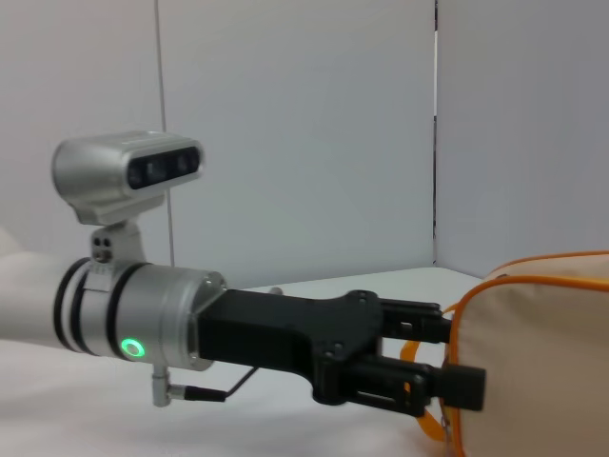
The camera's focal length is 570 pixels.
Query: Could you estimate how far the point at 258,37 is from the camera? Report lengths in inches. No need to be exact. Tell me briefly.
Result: Estimated at 32 in.
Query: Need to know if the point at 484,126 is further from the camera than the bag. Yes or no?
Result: Yes.
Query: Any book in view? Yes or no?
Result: No.
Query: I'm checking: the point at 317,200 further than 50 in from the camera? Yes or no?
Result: No.
